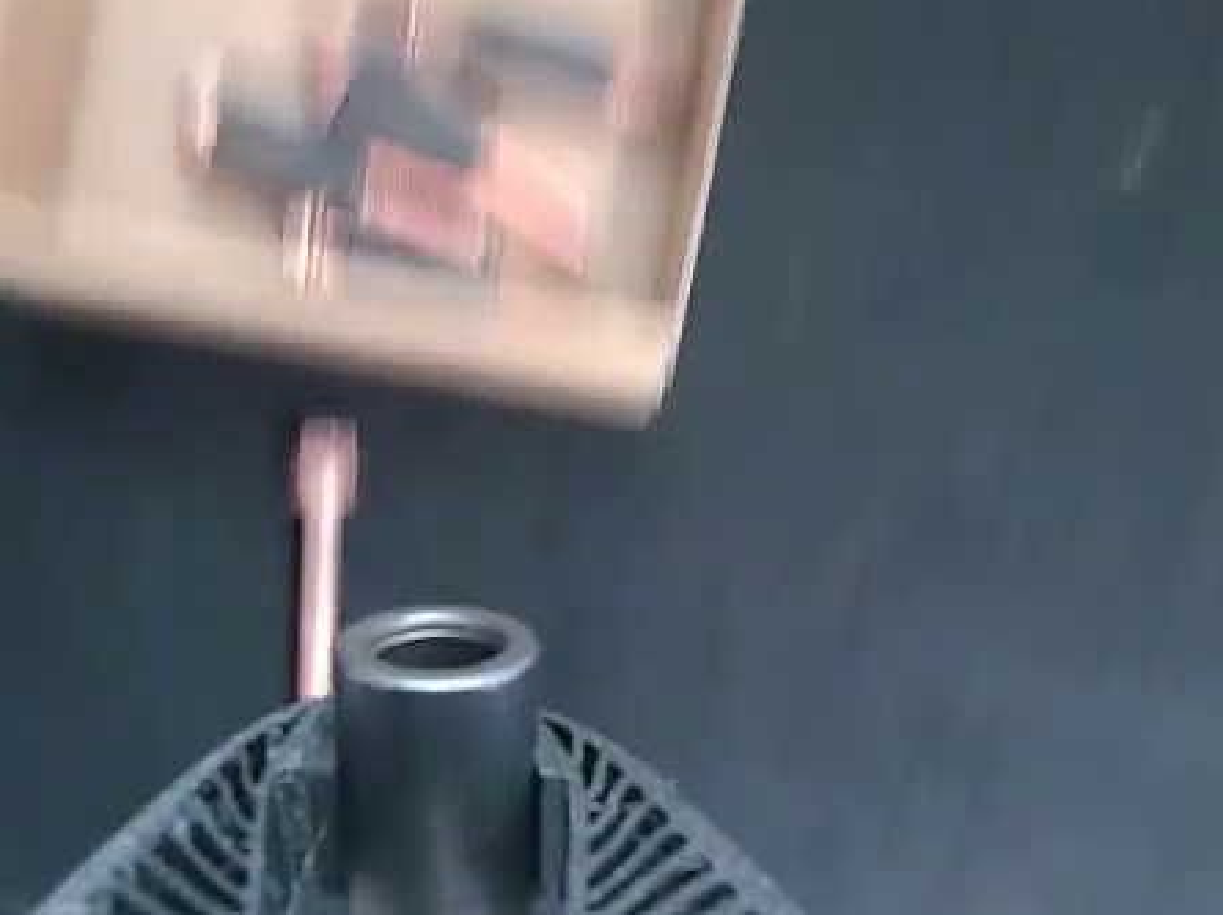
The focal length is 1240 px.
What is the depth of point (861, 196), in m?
0.315
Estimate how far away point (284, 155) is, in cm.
30.7
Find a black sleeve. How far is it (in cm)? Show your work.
Pixel: (432, 853)
Edge pixels: (333, 817), (537, 817)
Apparent size = 537 − 333 = 204 px
Real size ≈ 2.0 cm
Depth = focal length × real size / apparent size = 1240 × 2.0 / 204 = 12.2 cm
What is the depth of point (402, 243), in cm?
30.8
